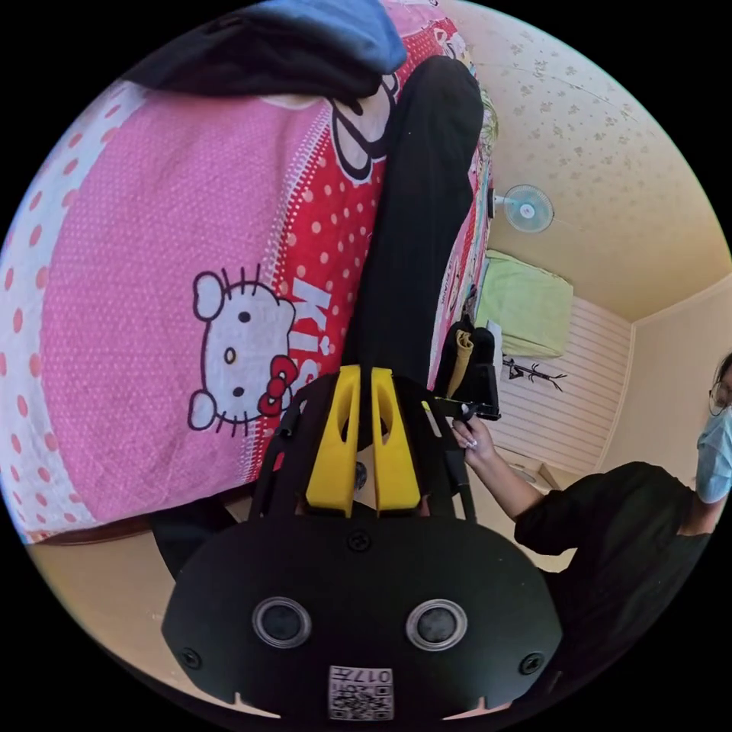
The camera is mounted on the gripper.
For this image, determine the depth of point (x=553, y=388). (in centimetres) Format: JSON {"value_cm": 218.3}
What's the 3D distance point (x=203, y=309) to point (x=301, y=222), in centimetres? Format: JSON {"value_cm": 8.8}
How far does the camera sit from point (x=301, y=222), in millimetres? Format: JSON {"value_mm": 122}
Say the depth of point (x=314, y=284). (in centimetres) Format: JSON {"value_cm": 15.4}
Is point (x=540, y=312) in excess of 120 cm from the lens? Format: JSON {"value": true}
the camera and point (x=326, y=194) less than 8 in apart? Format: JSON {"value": true}
